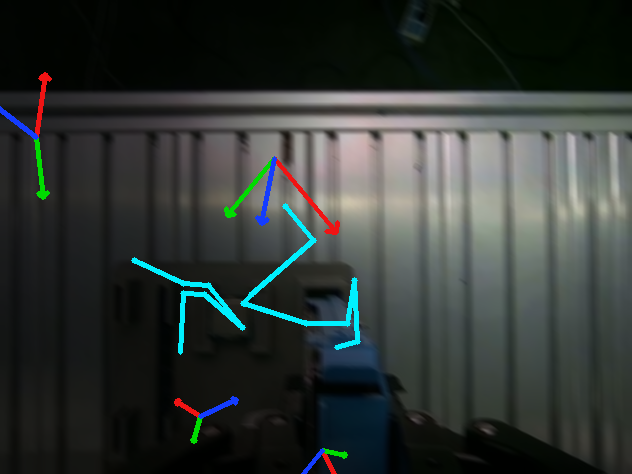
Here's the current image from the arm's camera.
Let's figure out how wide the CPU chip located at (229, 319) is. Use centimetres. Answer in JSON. {"answer_cm": 3.4}
